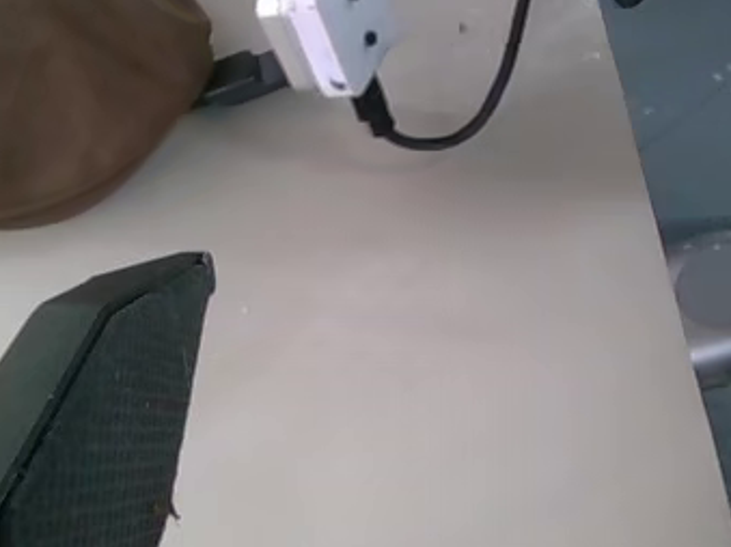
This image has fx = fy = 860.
the point at column 622, row 433 depth: 32.9 centimeters
distance camera to the point at column 91, row 125: 33.1 centimeters
straight-line distance the point at column 544, row 115 to the point at column 91, row 125: 20.7 centimeters
straight-line distance the point at column 126, row 218 to the point at column 544, row 20: 23.7 centimeters
front-most of the point at column 544, row 20, the point at column 663, row 405: the point at column 663, row 405
far object the point at column 544, row 115 vs the point at column 42, row 184: the point at column 544, row 115
camera range to the point at column 126, row 218: 36.4 centimeters
